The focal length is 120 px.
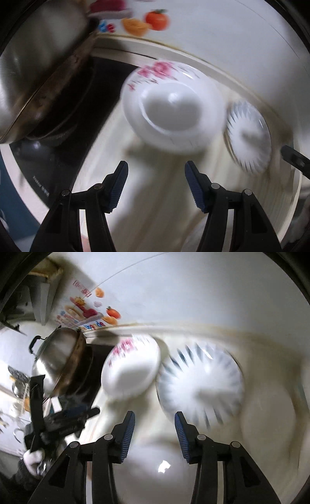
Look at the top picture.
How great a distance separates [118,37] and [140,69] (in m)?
0.16

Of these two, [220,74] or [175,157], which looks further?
[220,74]

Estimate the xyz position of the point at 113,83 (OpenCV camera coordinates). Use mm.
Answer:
(-97, -111, 244)

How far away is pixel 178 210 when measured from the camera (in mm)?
183

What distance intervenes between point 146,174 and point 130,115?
11.6cm

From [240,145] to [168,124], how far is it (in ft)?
0.62

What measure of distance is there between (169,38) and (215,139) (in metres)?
0.26

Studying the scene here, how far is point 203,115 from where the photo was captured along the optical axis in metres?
0.24

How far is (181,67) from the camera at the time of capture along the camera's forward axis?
0.809 feet

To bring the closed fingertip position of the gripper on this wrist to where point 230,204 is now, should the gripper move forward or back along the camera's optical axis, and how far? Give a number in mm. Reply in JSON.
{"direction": "back", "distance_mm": 74}

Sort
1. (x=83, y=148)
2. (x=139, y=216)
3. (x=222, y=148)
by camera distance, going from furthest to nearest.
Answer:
(x=222, y=148), (x=83, y=148), (x=139, y=216)

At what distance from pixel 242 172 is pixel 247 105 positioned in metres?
0.20

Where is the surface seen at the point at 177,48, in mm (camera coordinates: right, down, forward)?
(54, -208, 239)

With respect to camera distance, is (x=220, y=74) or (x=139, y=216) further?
(x=220, y=74)

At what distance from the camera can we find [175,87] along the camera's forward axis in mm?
259

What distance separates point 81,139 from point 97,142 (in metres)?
0.04

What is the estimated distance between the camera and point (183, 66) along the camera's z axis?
0.806 feet

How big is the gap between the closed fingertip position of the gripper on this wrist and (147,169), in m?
0.08

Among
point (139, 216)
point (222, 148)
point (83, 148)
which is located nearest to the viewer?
point (139, 216)

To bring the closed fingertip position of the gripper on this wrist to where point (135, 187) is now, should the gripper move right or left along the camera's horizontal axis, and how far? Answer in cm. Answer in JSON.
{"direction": "left", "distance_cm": 3.5}

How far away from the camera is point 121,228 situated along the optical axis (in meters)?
0.16

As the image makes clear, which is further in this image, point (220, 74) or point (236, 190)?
point (220, 74)

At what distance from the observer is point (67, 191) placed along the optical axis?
0.198 feet

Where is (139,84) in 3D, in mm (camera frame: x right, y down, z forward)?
(-36, -104, 247)

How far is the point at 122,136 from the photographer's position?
21.5cm

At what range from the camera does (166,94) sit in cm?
25.1

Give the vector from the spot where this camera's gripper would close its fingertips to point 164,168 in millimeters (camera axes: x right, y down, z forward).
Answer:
(16, 32, 75)
